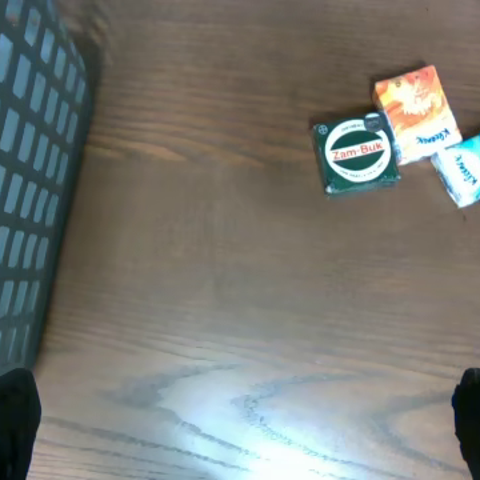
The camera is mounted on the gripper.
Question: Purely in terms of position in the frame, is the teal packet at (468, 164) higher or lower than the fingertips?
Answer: higher

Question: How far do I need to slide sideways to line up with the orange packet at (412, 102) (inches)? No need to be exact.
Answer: 6 in to the right

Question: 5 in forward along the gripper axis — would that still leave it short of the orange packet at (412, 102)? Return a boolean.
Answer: true

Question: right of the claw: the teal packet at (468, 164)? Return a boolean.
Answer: true

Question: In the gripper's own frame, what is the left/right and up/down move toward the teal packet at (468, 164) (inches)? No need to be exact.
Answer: 7 in to the right, 1 in down

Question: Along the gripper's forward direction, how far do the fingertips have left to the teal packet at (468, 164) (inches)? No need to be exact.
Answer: 11 in

